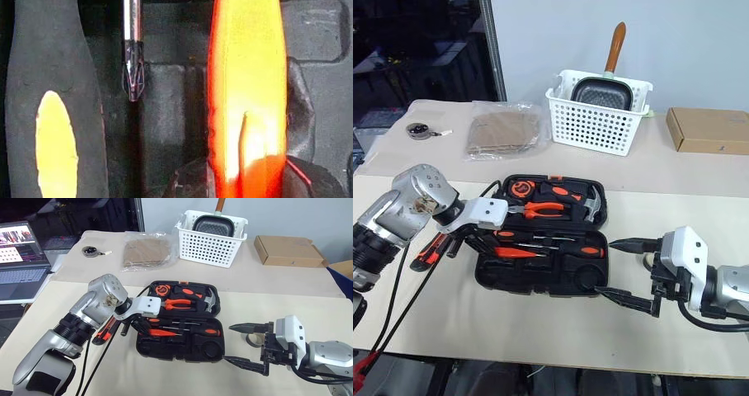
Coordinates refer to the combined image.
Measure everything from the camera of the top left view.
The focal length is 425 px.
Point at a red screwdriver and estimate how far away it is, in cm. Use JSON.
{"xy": [247, 52], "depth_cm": 9.0}
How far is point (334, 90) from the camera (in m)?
0.12
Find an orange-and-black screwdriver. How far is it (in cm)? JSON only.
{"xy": [56, 136], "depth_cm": 9.5}
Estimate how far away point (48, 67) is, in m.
0.09
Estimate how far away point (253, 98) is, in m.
0.09
